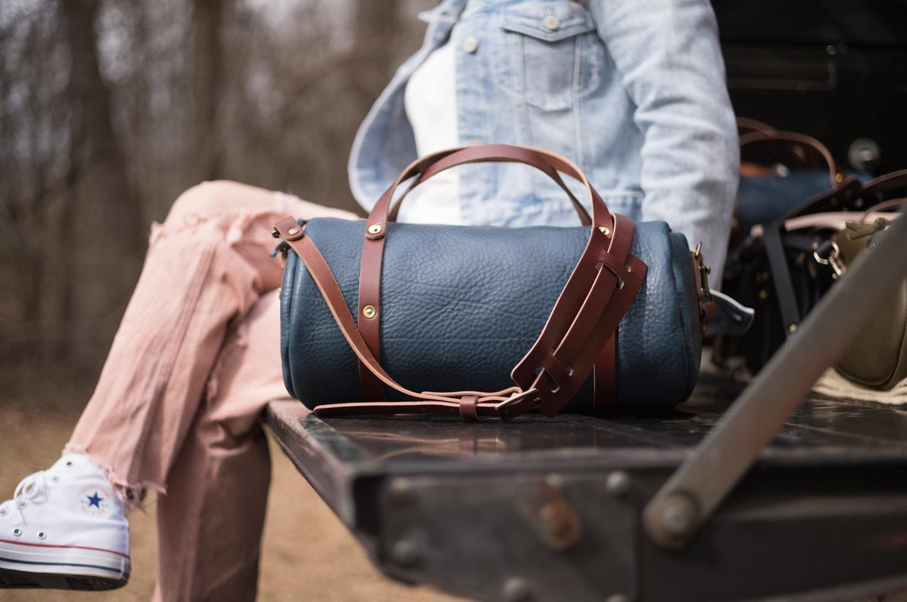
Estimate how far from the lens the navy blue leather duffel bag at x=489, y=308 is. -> ~80.5 centimeters.
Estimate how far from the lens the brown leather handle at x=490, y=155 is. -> ~86.8 centimeters.
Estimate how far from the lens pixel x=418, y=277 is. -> ~80.9 centimeters.
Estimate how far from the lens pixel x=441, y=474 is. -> ~61.6 centimeters.
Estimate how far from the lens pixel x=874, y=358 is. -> ~91.3 centimeters.
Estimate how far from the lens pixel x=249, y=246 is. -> ~103.4 centimeters.
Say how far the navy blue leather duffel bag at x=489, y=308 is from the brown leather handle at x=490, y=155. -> ~12.3 centimeters.
